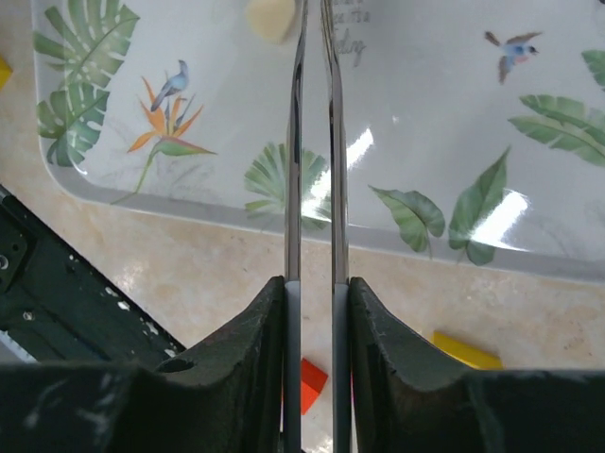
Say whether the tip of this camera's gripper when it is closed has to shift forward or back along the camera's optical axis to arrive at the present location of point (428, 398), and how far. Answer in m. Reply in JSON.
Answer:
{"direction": "back", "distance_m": 0.106}

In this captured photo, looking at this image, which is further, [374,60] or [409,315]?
[409,315]

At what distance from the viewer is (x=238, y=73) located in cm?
28.5

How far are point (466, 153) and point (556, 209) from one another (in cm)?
6.5

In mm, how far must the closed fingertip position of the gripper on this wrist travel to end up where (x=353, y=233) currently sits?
134

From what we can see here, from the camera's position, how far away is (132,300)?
36.0cm

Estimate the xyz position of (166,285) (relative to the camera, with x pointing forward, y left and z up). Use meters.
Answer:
(0.347, 0.112, -0.049)

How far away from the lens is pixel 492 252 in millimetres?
255

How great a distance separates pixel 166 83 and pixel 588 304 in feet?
1.075

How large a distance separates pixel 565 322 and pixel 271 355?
0.244 m

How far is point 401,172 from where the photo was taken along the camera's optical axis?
26.5 centimetres

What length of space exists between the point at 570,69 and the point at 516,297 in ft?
0.475

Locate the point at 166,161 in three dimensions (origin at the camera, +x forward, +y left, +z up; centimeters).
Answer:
(31.8, 10.2, 4.9)

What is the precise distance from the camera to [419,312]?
0.286 metres

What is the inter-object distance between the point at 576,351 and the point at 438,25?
0.229m

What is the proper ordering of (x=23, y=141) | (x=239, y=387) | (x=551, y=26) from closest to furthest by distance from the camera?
(x=239, y=387) < (x=551, y=26) < (x=23, y=141)

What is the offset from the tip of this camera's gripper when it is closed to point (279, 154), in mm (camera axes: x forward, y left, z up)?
(139, 22, 72)

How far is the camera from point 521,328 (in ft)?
0.872

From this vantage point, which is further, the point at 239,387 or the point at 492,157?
the point at 492,157

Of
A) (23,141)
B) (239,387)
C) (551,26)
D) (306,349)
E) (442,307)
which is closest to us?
(239,387)

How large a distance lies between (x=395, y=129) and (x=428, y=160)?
0.096 feet

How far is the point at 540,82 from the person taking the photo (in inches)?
9.09

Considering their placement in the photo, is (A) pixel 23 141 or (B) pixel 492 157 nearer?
(B) pixel 492 157

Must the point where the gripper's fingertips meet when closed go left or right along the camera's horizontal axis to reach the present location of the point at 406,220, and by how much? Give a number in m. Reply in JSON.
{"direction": "right", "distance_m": 0.064}

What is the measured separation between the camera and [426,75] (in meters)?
0.249

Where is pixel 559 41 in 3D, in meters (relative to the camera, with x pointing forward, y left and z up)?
(0.224, -0.148, 0.107)

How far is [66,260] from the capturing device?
0.372m
